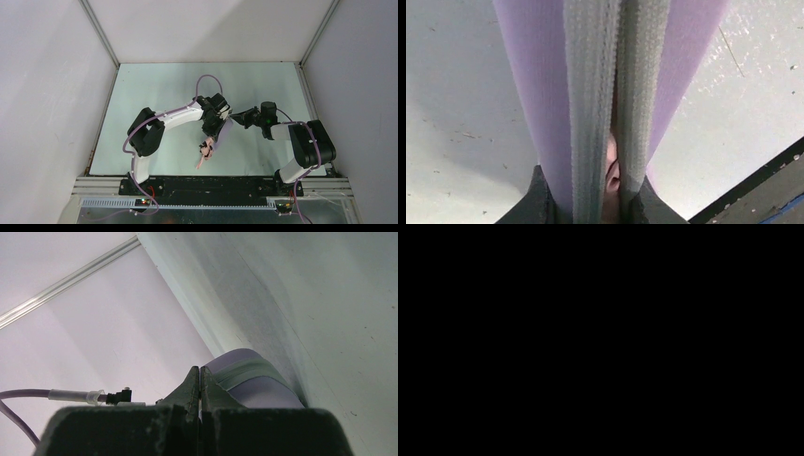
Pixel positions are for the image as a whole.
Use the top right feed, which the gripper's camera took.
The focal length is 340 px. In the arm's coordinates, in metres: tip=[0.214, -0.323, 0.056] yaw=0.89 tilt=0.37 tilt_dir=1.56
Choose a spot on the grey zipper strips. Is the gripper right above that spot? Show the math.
Grey zipper strips: at (590, 61)
Going straight down, the gripper lands at: (576, 118)
Offset right in the image ≈ -0.013 m, ignoring height (the point only appears right of the landing spot because of the viewpoint)
Offset up in the image ≈ 0.075 m
Image right, in the arm's axes = (cos(yaw), sin(yaw)) = (cos(0.89), sin(0.89)) = (0.629, 0.777)
Image up, in the arm's axes = (-sin(yaw), cos(yaw)) = (-0.777, 0.629)
Move = offset right * image right + offset up * image up = -0.013 * (0.629, 0.777) + 0.075 * (-0.777, 0.629) = (-0.066, 0.037) m
New position = tip + move = (0.214, -0.323) + (-0.066, 0.037) = (0.148, -0.286) m
Distance to move = sqrt((-0.066)^2 + 0.037^2) = 0.076 m
Lined up (within 0.02 m)? 0.076 >= 0.02, so no
